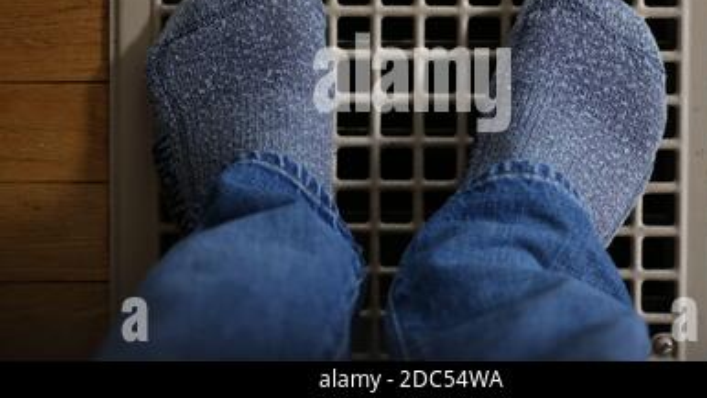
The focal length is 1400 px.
Question: Find the depth of the blue jeans.
Answer: 0.73 m

Question: Calculate the distance from the gray wool sock at <239, 79> to the blue jeans at <440, 281>.
Answer: 0.21 m

Question: Please give distance of the metal vent cover at <445, 4> from the denim pant leg at <253, 276>.
Answer: 0.24 m

Question: Does the gap between the lens and the gray wool sock at <239, 79> exceed 1.7 m? Answer yes or no.
Answer: no

Question: Between the point at <160, 233> and the point at <301, 32>, how far is it?
Answer: 0.15 m

Question: The point at <152, 129> is less than 2 m from camera, true? Answer yes or no.
Answer: yes

Question: what is distance of the metal vent cover to the camera
Answer: 0.86 m

